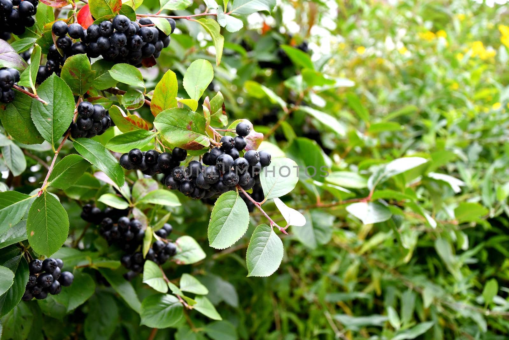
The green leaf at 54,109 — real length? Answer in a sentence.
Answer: Measured along its longest side, the green leaf at 54,109 is about 44 mm.
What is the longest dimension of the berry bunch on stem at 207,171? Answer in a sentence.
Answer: The span of the berry bunch on stem at 207,171 along its longest direction is 97 mm.
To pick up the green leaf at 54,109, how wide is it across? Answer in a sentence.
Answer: The physical width of the green leaf at 54,109 comes out to 27 mm.
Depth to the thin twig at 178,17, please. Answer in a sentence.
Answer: The distance between the lens and the thin twig at 178,17 is 312 mm.
